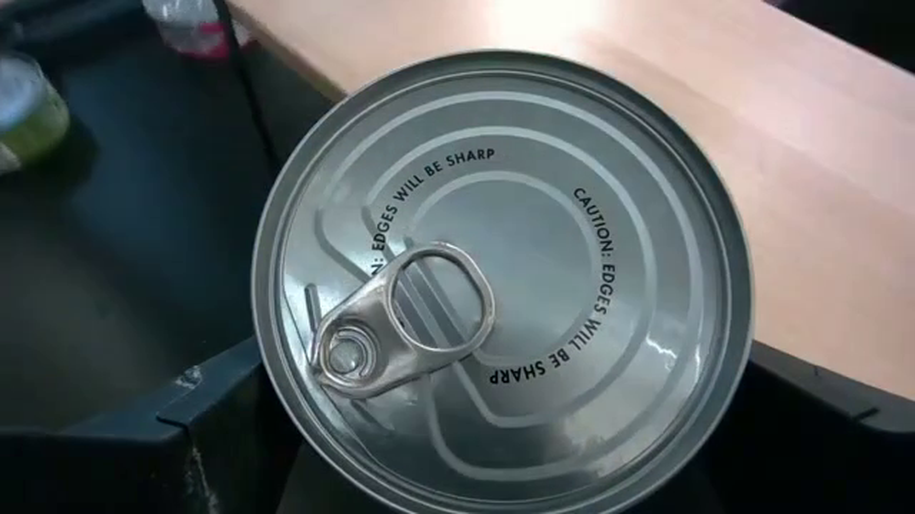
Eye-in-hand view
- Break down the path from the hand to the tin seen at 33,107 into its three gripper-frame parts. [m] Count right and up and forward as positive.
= (-0.300, 0.039, 0.235)
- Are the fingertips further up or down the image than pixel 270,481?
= up
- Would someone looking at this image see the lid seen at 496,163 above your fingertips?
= yes
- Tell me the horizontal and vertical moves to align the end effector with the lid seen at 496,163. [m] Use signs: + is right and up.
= (-0.003, 0.041)
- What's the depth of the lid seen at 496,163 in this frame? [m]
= 0.090
